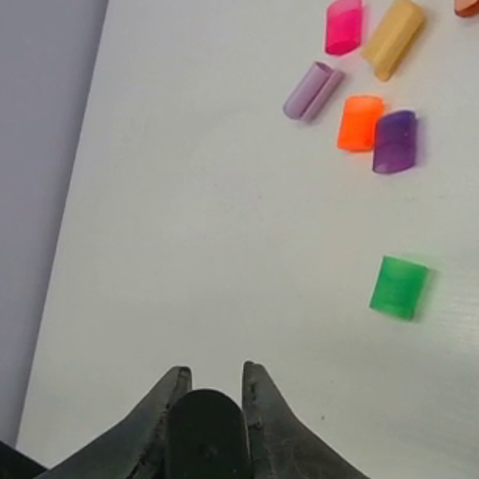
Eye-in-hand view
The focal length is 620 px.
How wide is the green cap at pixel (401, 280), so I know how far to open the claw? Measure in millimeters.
about 23 millimeters

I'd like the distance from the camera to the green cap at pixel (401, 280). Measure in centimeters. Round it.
about 33 centimeters

